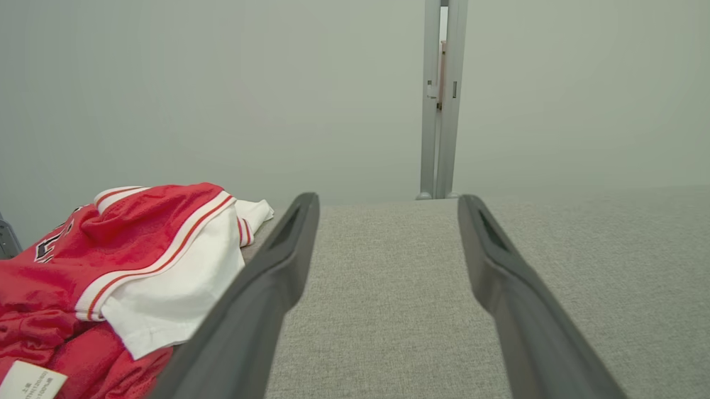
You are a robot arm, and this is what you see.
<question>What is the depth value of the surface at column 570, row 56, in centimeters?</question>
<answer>70.2</answer>
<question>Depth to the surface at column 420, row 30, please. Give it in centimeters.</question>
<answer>68.4</answer>
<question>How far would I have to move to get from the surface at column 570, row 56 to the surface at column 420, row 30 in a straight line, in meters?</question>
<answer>0.336</answer>
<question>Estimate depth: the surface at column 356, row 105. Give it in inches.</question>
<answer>29.4</answer>
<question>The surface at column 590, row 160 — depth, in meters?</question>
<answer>0.805</answer>
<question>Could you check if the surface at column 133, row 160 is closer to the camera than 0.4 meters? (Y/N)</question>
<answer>N</answer>
